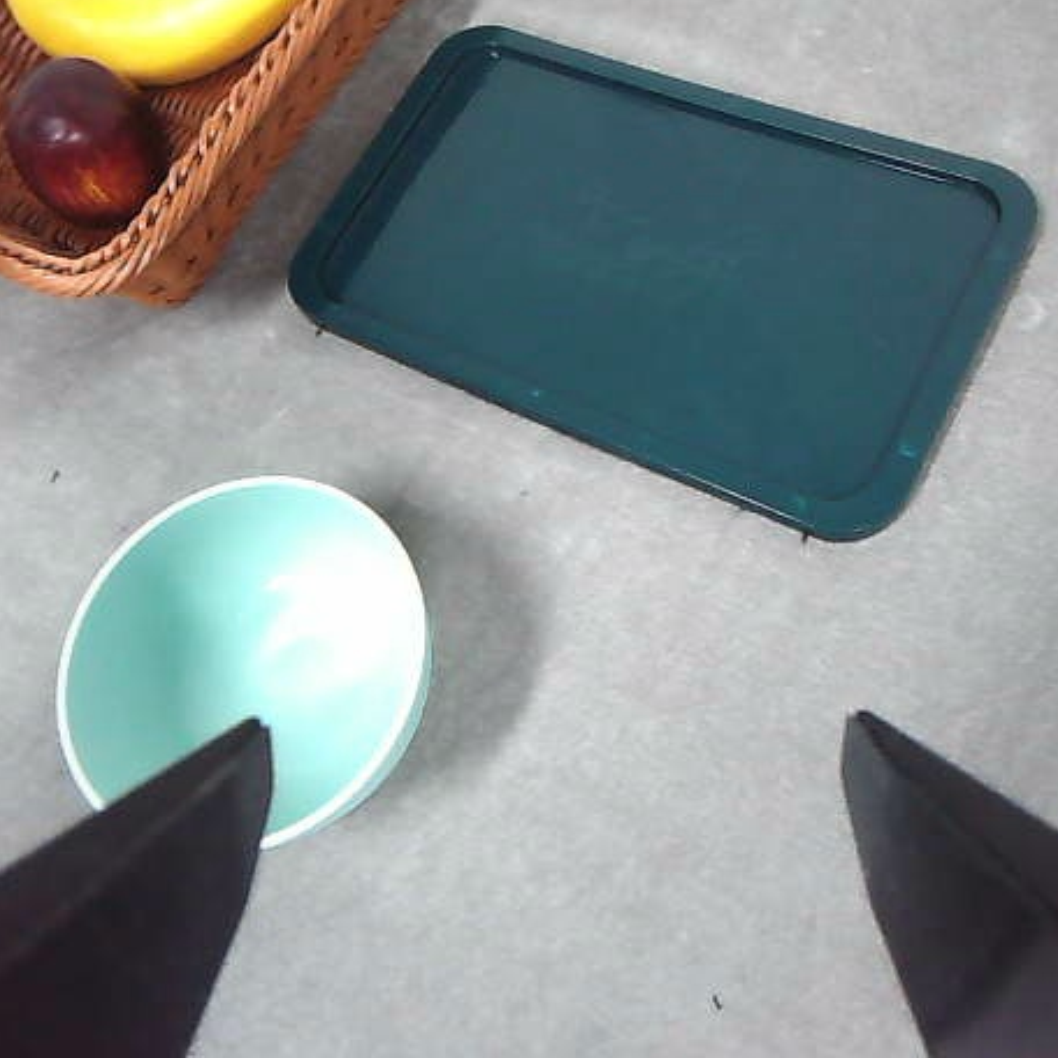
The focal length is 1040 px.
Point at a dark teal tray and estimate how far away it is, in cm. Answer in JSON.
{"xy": [741, 293], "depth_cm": 40.1}
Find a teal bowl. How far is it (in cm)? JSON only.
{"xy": [263, 599], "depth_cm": 38.9}
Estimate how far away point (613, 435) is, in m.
0.385
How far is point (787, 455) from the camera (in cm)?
37.2
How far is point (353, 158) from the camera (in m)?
0.469
